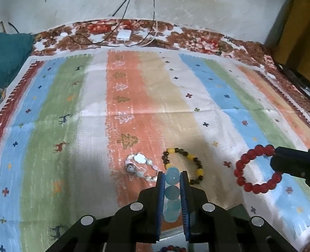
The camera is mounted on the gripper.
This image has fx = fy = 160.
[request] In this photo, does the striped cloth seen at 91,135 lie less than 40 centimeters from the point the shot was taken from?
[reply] yep
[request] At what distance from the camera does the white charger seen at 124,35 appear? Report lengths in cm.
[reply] 74.9 centimeters
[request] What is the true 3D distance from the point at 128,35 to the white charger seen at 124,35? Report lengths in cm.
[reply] 2.6 centimeters
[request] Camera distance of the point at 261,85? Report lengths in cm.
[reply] 66.8 centimeters
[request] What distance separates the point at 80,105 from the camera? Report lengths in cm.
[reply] 36.6 centimeters
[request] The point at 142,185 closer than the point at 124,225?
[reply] nope
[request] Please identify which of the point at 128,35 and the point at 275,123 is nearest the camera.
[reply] the point at 275,123
